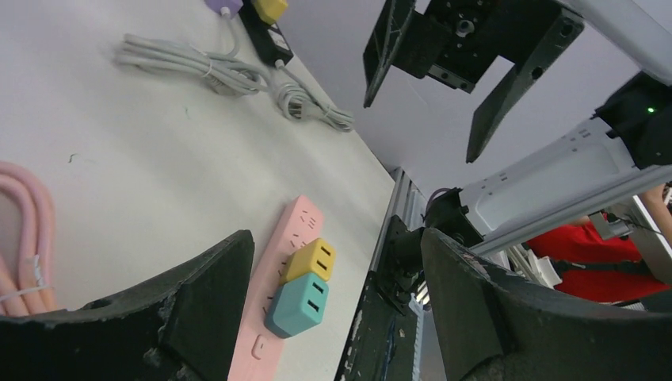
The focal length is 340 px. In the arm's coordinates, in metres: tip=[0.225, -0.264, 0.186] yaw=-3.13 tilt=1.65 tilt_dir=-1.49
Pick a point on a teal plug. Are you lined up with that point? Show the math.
Teal plug: at (295, 313)
Spot straight below the gripper: (156, 349)
Error right in the picture ≈ 0.071 m
Error up in the picture ≈ 0.029 m
Picture right, in the arm's axes = (cos(yaw), sin(yaw)) = (cos(-3.13), sin(-3.13)) = (-1.000, -0.012)
Picture up, in the arm's axes = (-sin(yaw), cos(yaw)) = (0.012, -1.000)
Move = error right * picture right + error up * picture up = 0.071 * (-1.000, -0.012) + 0.029 * (0.012, -1.000) = (-0.071, -0.030) m
Goal = tip + move = (0.225, -0.264) + (-0.071, -0.030) = (0.154, -0.294) m
Length of the move = sqrt((-0.071)^2 + (-0.030)^2) = 0.077 m
Lined up (within 0.02 m)? 0.077 >= 0.02, so no
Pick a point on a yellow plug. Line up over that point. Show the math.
Yellow plug: at (311, 259)
Spot straight below the gripper: (156, 349)
Error right in the picture ≈ 0.079 m
Error up in the picture ≈ 0.079 m
Picture right, in the arm's axes = (cos(yaw), sin(yaw)) = (cos(-3.13), sin(-3.13)) = (-1.000, -0.012)
Picture up, in the arm's axes = (-sin(yaw), cos(yaw)) = (0.012, -1.000)
Move = error right * picture right + error up * picture up = 0.079 * (-1.000, -0.012) + 0.079 * (0.012, -1.000) = (-0.078, -0.080) m
Goal = tip + move = (0.225, -0.264) + (-0.078, -0.080) = (0.147, -0.344) m
Length of the move = sqrt((-0.078)^2 + (-0.080)^2) = 0.112 m
Lined up to begin with (within 0.02 m)? 0.112 >= 0.02, so no
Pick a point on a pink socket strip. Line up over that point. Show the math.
Pink socket strip: at (260, 345)
Spot straight below the gripper: (156, 349)
Error right in the picture ≈ 0.067 m
Error up in the picture ≈ 0.014 m
Picture right, in the arm's axes = (cos(yaw), sin(yaw)) = (cos(-3.13), sin(-3.13)) = (-1.000, -0.012)
Picture up, in the arm's axes = (-sin(yaw), cos(yaw)) = (0.012, -1.000)
Move = error right * picture right + error up * picture up = 0.067 * (-1.000, -0.012) + 0.014 * (0.012, -1.000) = (-0.067, -0.015) m
Goal = tip + move = (0.225, -0.264) + (-0.067, -0.015) = (0.158, -0.279) m
Length of the move = sqrt((-0.067)^2 + (-0.015)^2) = 0.069 m
Lined up to begin with (within 0.02 m)? 0.069 >= 0.02, so no
